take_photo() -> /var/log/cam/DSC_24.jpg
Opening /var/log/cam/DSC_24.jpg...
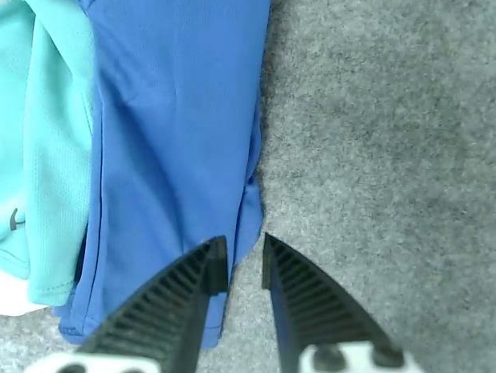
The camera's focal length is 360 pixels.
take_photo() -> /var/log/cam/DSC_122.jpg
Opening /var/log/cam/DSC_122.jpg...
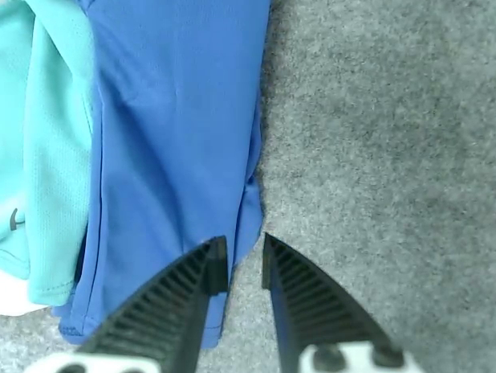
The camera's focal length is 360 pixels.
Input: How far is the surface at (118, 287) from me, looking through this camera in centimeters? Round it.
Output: Roughly 21 cm.
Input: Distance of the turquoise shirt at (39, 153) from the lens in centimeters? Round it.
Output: Roughly 17 cm.
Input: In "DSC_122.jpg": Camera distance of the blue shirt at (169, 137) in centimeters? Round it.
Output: Roughly 18 cm.
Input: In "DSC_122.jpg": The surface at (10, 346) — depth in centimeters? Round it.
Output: Roughly 26 cm.
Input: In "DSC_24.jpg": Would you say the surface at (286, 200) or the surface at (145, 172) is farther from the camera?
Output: The surface at (286, 200).
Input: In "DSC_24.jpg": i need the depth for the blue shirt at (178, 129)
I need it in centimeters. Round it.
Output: Roughly 18 cm.
